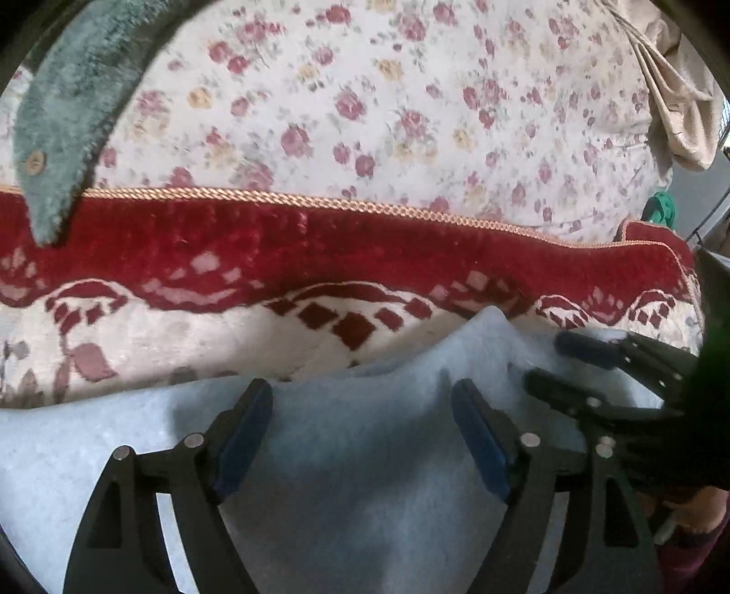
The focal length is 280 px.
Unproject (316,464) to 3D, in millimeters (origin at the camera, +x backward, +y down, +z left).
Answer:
(-107, 68, 20)

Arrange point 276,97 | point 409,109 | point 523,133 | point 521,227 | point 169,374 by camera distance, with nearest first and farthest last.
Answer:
point 169,374 < point 276,97 < point 409,109 < point 523,133 < point 521,227

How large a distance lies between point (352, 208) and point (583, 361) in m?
0.24

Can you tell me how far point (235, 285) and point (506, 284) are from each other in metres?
0.28

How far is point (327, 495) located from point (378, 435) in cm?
3.6

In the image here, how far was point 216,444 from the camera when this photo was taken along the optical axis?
0.07 m

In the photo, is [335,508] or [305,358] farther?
[305,358]

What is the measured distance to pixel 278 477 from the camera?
10.0 cm

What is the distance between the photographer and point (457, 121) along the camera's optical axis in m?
0.23

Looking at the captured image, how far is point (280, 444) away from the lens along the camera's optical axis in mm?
108

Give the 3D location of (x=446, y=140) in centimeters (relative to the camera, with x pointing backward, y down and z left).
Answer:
(-23.8, -16.8, -8.4)

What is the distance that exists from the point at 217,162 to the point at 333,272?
0.489ft

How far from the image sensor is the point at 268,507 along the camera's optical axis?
92 mm

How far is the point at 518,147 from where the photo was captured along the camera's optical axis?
0.846 ft

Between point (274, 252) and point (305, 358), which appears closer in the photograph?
point (305, 358)

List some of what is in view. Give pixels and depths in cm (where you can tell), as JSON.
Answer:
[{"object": "grey-green fuzzy garment", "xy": [55, 128]}, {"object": "floral sheet", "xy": [388, 114], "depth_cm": 21.5}]

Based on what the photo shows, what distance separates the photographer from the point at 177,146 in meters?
0.18

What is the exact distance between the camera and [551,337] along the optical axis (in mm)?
182
